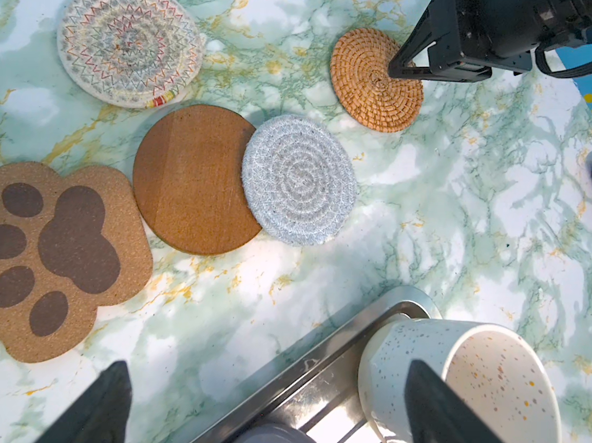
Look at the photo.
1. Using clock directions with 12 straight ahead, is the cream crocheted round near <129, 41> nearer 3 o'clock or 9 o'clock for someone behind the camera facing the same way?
9 o'clock
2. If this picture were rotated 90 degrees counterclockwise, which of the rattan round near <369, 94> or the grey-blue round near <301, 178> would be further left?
the rattan round
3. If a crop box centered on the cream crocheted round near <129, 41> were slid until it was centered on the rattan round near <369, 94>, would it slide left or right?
right
